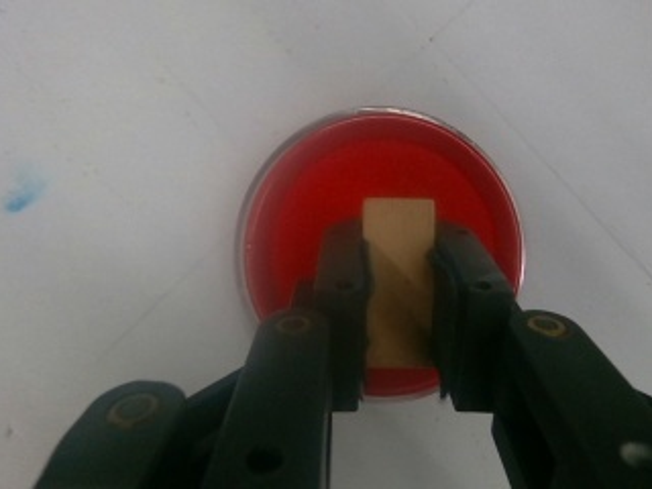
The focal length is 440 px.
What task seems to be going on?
The gripper seems to be placing a block in a red dish or picking it up from there.
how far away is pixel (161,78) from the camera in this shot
5.1 inches
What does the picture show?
A dark gripper holds a tan block over a round red dish on a white surface.
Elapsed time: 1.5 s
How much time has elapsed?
1.5 s
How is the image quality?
Dim and slightly blurry
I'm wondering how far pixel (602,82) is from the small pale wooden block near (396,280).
4.3 inches
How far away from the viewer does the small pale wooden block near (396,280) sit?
3.6 inches
